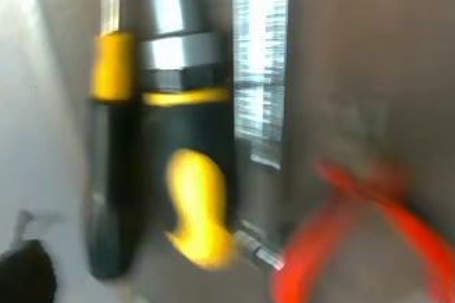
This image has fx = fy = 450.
Operator: Forward distance along the gripper's pointing direction, fingertips to the yellow-and-black screwdriver at <187, 97>? Reply in plain English.
Robot: Around 3.0 in forward.
Operator: Before grasping the yellow-and-black screwdriver at <187, 97>, what lateral and vertical alignment move is needed? Reply in plain English.
Robot: Move 1.0 in to the left and 0.4 in up to align with the yellow-and-black screwdriver at <187, 97>.
